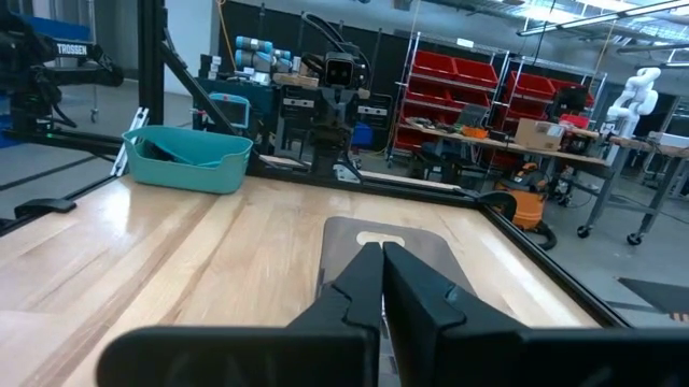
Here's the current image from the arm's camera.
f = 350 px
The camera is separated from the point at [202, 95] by 70.1 cm.
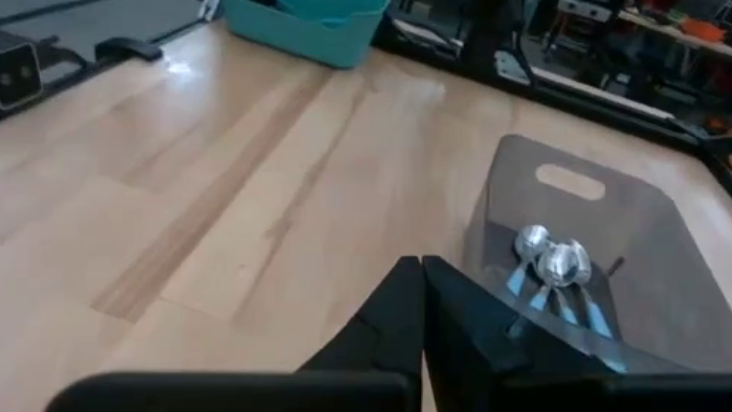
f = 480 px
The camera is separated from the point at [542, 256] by 37.1 cm.
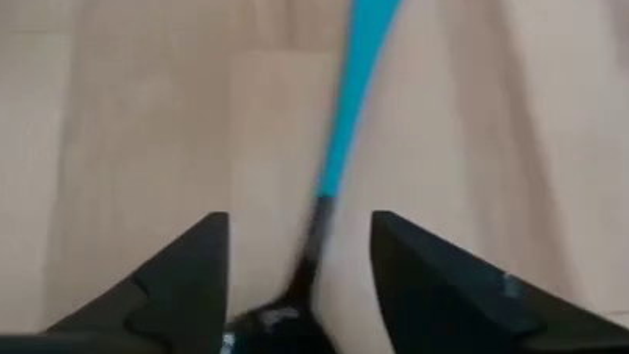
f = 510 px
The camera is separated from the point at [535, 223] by 15.2 cm.
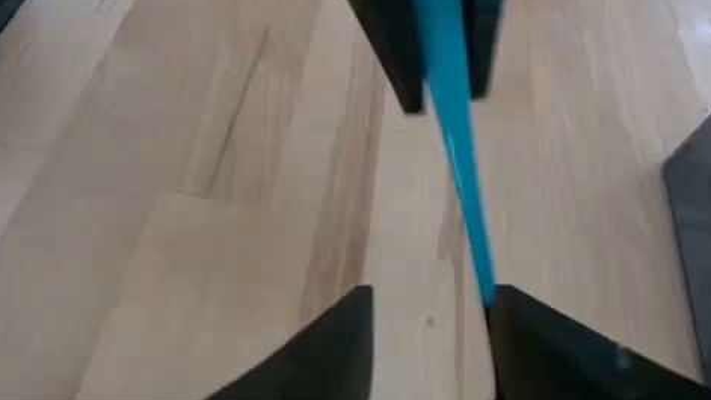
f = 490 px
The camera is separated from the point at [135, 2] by 26.9 cm.
